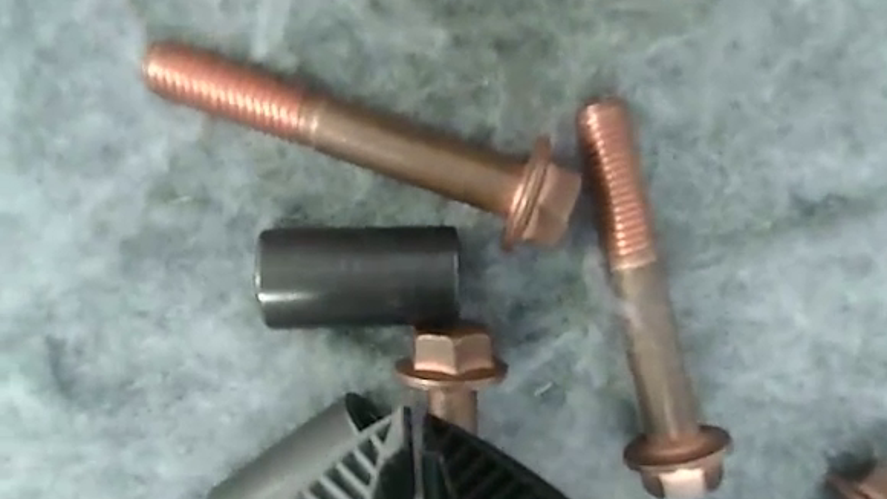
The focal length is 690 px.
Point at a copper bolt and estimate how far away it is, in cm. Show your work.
Location: (536, 193)
Edge pixels: (198, 49), (571, 212)
Size in the image = √((571 - 198)² + (212 - 49)²) = 407 px
True size ≈ 6.8 cm
Depth = focal length · true size / size in the image = 690 · 6.8 / 407 = 11.5 cm
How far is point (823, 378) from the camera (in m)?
0.133
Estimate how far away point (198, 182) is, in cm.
12.4
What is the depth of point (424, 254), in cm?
11.4
